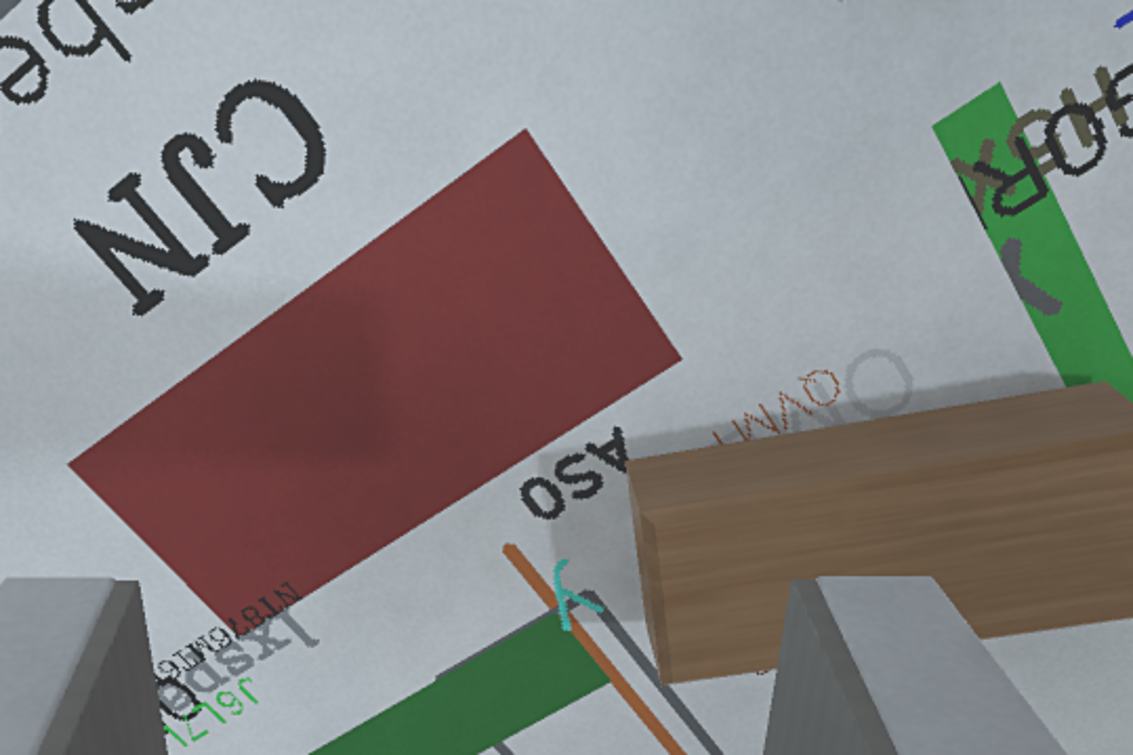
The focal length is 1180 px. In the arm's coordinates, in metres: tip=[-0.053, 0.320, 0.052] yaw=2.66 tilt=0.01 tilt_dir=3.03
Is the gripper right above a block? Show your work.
Block: pixel (898, 503)
Spot straight below the gripper: (455, 398)
Offset right in the picture ≈ 0.049 m
Offset up in the picture ≈ -0.006 m
Picture right, in the arm's axes = (cos(yaw), sin(yaw)) = (cos(2.66), sin(2.66)) = (-0.886, 0.463)
Picture up, in the arm's axes = (-sin(yaw), cos(yaw)) = (-0.463, -0.886)
Move = offset right · picture right + offset up · picture up = 0.049 · (-0.886, 0.463) + (-0.006) · (-0.463, -0.886) = (-0.041, 0.028) m
Target = tip + move = (-0.053, 0.320) + (-0.041, 0.028) = (-0.094, 0.348) m
Length of the move = √((-0.041)² + 0.028²) = 0.050 m
Lined up (within 0.02 m)? 0.050 ≥ 0.02, so no
